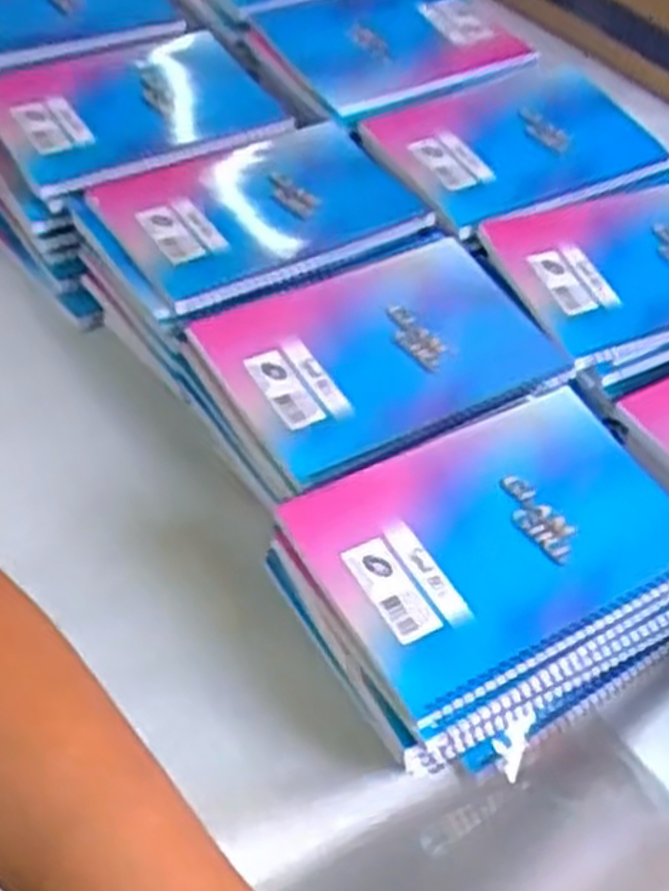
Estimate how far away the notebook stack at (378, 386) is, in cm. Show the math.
Opposite edges: (220, 420), (510, 296)
Physical size ≈ 20.4 cm
Size in pixels = sqrt((510 - 220)^2 + (420 - 296)^2) = 315 px
Focal length ≈ 1080 px
Distance = focal length * physical size / size in pixels = 1080 * 20.4 / 315 = 69.9 cm
